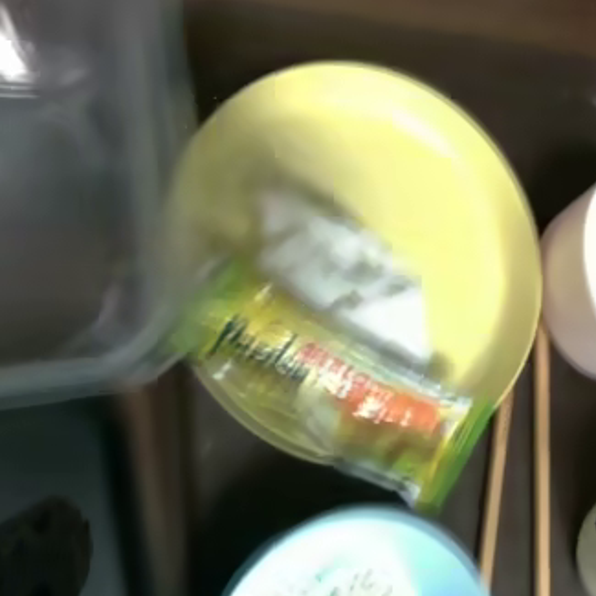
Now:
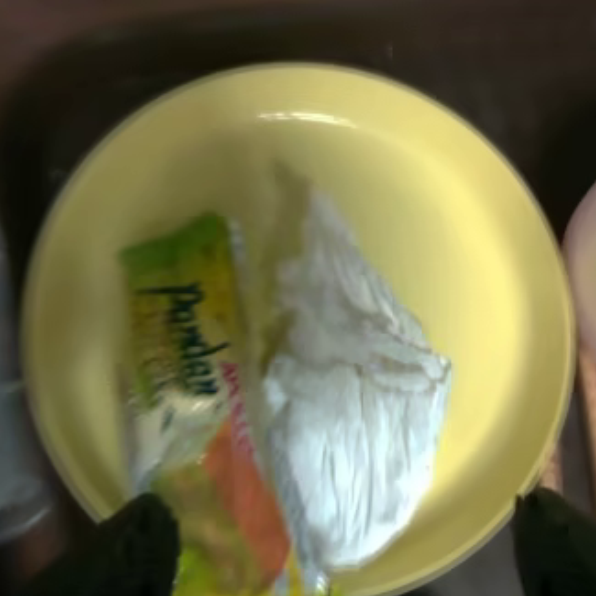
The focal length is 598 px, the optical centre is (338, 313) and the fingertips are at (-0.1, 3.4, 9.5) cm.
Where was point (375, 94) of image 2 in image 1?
[439, 110]
